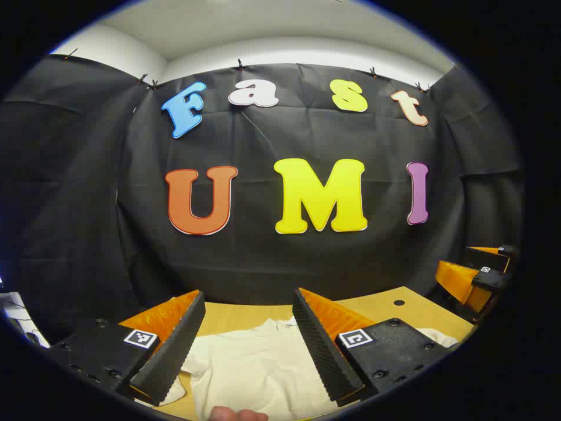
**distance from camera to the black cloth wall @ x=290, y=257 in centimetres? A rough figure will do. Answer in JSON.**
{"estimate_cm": 69}

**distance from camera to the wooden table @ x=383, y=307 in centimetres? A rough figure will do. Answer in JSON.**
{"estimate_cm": 58}

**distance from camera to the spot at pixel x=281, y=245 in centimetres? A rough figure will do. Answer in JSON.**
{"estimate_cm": 69}

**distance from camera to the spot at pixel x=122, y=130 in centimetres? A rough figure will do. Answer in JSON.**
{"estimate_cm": 60}

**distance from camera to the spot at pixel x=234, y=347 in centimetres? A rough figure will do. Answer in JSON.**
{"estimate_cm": 36}

